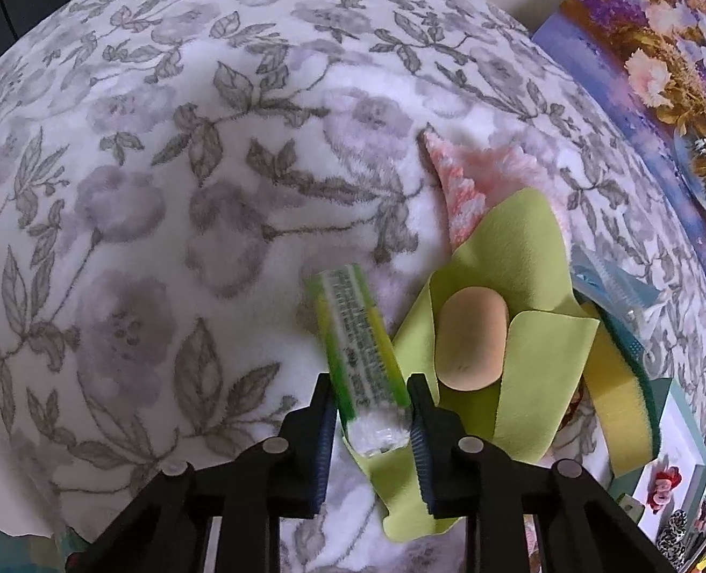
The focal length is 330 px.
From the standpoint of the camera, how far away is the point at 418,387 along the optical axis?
100 mm

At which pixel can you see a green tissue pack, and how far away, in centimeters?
[362,355], 10.2 centimeters

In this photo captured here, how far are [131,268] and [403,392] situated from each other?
0.145 meters

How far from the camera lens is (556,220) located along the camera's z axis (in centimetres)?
13.9

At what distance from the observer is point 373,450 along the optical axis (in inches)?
3.81

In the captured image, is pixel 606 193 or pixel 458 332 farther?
pixel 606 193

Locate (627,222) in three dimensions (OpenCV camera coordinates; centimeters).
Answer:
(28.1, -7.0, 24.8)

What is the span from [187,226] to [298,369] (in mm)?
93

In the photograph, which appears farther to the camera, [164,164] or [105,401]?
[164,164]

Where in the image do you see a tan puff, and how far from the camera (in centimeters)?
(472, 339), 13.5 centimeters

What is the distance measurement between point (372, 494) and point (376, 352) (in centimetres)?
9.4

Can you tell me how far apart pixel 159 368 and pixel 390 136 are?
0.189m

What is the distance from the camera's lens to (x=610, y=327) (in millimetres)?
143

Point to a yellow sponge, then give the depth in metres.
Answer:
(620, 414), 0.100 metres

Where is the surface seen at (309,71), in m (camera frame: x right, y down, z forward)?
(-0.032, -0.151, 0.195)

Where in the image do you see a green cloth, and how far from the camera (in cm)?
(526,360), 12.3 cm

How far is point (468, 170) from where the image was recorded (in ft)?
0.574

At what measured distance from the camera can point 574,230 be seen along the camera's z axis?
22.1 cm

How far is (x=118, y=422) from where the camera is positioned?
0.124 metres

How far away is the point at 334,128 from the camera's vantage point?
18.8 cm

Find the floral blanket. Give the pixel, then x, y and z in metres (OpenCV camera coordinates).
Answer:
(128,199), at (-0.126, -0.050, 0.150)

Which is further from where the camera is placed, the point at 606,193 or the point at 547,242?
the point at 606,193
